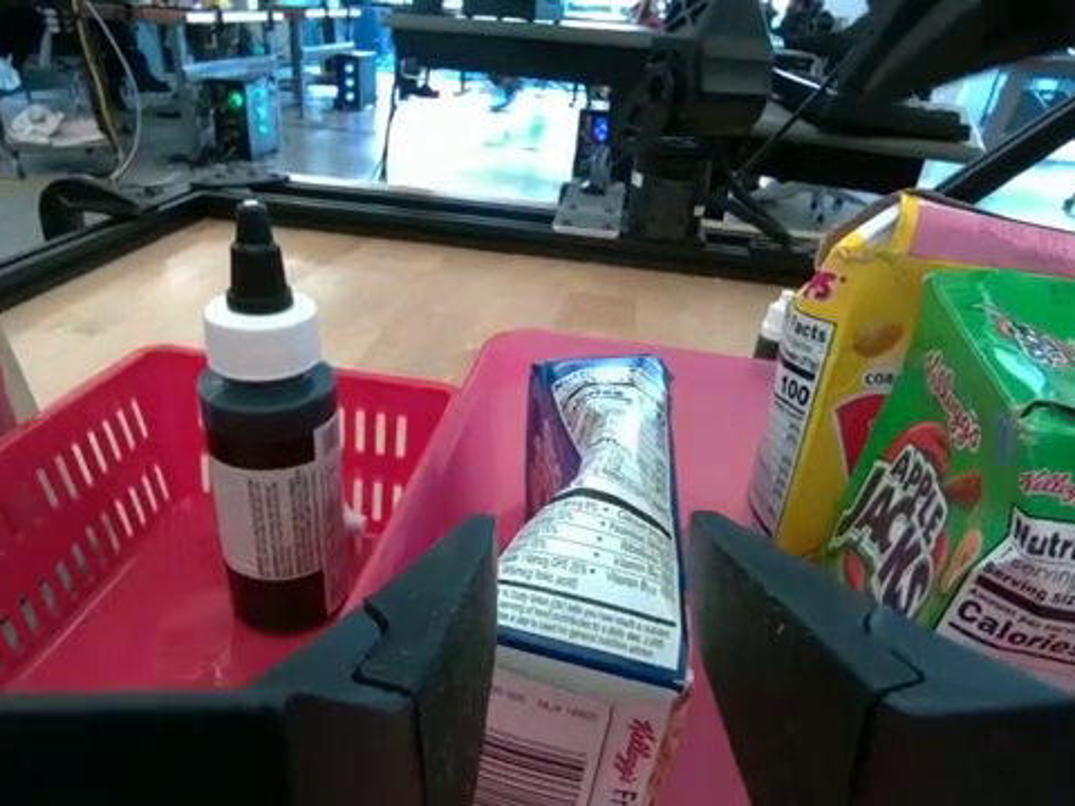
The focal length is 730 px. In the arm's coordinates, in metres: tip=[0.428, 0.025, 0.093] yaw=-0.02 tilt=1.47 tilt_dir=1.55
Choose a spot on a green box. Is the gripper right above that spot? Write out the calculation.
Green box: pixel (1067, 538)
Going straight down, the gripper lands at: (569, 663)
Gap right in the picture ~ 0.069 m
Gap up in the picture ~ -0.005 m, ignoring height (the point only appears above the landing spot because of the viewpoint)
Picture right, in the arm's axes = (cos(yaw), sin(yaw)) = (cos(-0.02), sin(-0.02)) = (1.000, -0.020)
Picture up, in the arm's axes = (-sin(yaw), cos(yaw)) = (0.020, 1.000)
Move = gap right * picture right + gap up * picture up = 0.069 * (1.000, -0.020) + (-0.005) * (0.020, 1.000) = (0.069, -0.006) m
Target = tip + move = (0.428, 0.025) + (0.069, -0.006) = (0.497, 0.019) m
Distance to move = sqrt(0.069**2 + (-0.006)**2) = 0.069 m
Lined up (within 0.02 m)? 0.069 >= 0.02, so no
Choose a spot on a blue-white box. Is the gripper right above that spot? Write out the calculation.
Blue-white box: pixel (587, 549)
Going straight down, the gripper lands at: (569, 663)
Gap right in the picture ~ 0.004 m
Gap up in the picture ~ 0.019 m
Picture right, in the arm's axes = (cos(yaw), sin(yaw)) = (cos(-0.02), sin(-0.02)) = (1.000, -0.020)
Picture up, in the arm's axes = (-sin(yaw), cos(yaw)) = (0.020, 1.000)
Move = gap right * picture right + gap up * picture up = 0.004 * (1.000, -0.020) + 0.019 * (0.020, 1.000) = (0.004, 0.019) m
Target = tip + move = (0.428, 0.025) + (0.004, 0.019) = (0.432, 0.044) m
Distance to move = sqrt(0.004**2 + 0.019**2) = 0.019 m
Lined up (within 0.02 m)? 0.019 < 0.02, so yes
